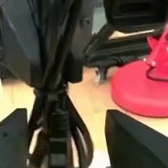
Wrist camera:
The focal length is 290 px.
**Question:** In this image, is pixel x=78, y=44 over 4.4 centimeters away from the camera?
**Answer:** Yes

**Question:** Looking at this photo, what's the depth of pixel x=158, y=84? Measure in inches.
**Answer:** 19.7

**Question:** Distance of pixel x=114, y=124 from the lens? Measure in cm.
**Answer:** 10.3

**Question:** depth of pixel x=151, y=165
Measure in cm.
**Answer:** 7.8

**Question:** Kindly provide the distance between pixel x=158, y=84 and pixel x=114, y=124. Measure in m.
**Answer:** 0.412

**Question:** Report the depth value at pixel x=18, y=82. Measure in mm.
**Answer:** 597

